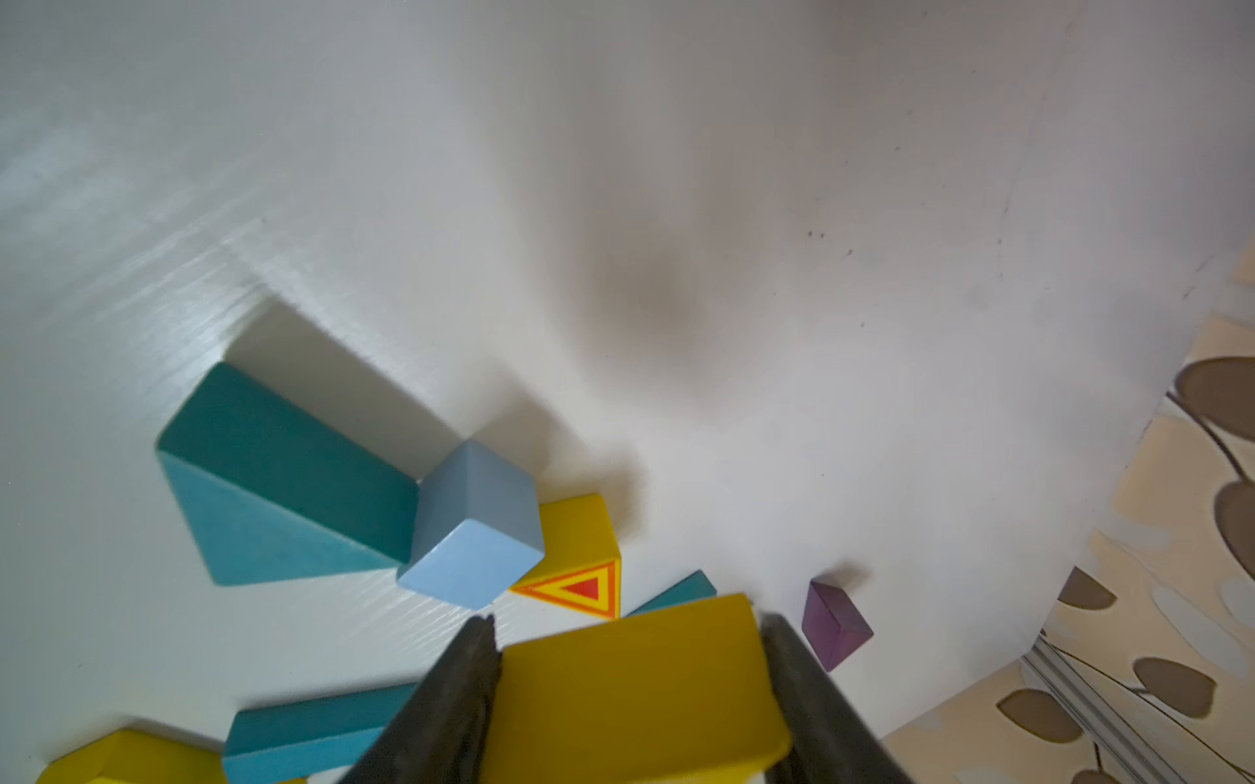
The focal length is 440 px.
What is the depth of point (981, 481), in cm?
26.4
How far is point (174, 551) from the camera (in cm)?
12.6
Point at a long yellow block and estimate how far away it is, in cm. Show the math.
Pixel: (638, 698)
Edge pixels: (486, 745), (769, 681)
Span in pixels = sqrt((769 - 486)^2 + (745 - 681)^2) = 290 px
True span ≈ 5.1 cm
Depth = focal length * true span / span in pixels = 440 * 5.1 / 290 = 7.7 cm
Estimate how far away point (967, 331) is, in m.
0.182
